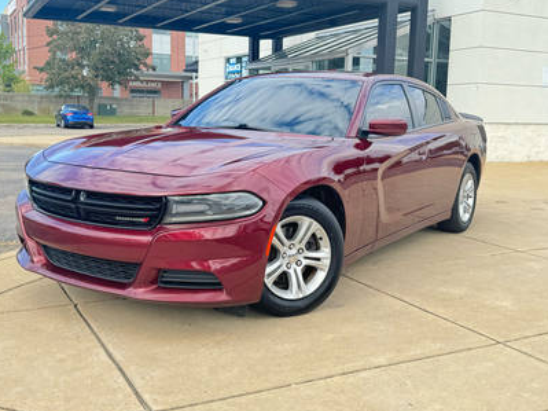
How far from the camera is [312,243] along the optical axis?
3938 mm

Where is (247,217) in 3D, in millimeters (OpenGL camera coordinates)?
(-142, -67, -3400)

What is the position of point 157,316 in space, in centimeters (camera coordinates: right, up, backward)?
(-71, -67, -379)

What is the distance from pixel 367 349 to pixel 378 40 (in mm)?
11560

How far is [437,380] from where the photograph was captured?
10.0 ft

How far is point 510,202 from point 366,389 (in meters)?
6.67

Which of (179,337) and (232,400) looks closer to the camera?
(232,400)

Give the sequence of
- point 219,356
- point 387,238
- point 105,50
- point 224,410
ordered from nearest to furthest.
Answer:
point 224,410 → point 219,356 → point 387,238 → point 105,50

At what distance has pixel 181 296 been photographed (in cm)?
332

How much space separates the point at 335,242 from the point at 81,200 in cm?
155

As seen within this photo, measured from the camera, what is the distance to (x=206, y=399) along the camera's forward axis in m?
2.80

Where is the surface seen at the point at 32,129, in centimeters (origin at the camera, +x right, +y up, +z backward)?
(-1305, 408, -3347)

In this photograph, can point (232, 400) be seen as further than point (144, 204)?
No

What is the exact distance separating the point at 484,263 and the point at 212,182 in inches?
117

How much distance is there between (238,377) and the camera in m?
3.03

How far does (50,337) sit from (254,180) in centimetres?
143

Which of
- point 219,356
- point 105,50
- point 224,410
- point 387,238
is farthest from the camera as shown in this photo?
point 105,50

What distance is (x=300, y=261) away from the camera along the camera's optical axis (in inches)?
151

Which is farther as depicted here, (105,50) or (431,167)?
(105,50)

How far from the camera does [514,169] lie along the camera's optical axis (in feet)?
43.9

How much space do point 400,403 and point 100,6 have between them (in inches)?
509

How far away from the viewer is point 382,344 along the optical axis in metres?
3.48

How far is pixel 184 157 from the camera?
3.64 meters
